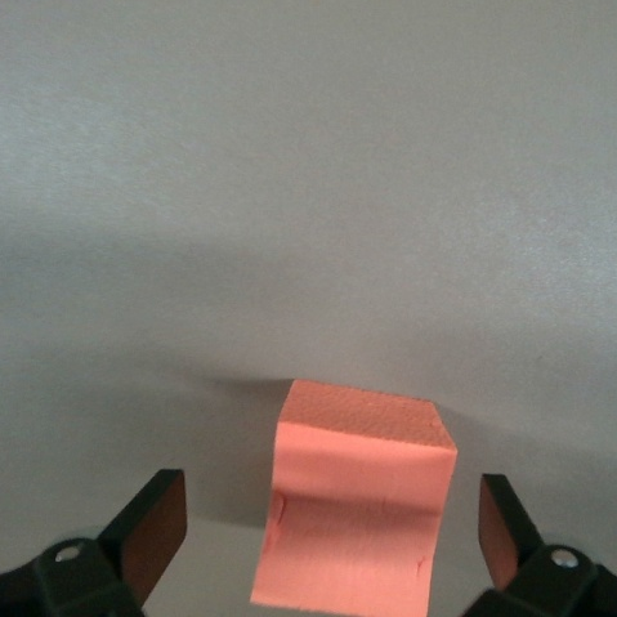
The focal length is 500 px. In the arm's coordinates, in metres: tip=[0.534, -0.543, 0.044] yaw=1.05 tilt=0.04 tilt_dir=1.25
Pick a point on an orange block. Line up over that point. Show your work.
Orange block: at (354, 514)
Where the gripper would land: (333, 502)
Offset right in the image ≈ 0.007 m
Offset up in the image ≈ 0.004 m
Image right, in the arm's axes = (cos(yaw), sin(yaw)) = (cos(1.05), sin(1.05)) = (0.498, 0.867)
Image up, in the arm's axes = (-sin(yaw), cos(yaw)) = (-0.867, 0.498)
Move = offset right × image right + offset up × image up = 0.007 × (0.498, 0.867) + 0.004 × (-0.867, 0.498) = (0.000, 0.008) m
Target = tip + move = (0.534, -0.543) + (0.000, 0.008) = (0.534, -0.535) m
Length of the move = √(0.000² + 0.008²) = 0.008 m
Lined up already (within 0.02 m)? 0.008 < 0.02, so yes
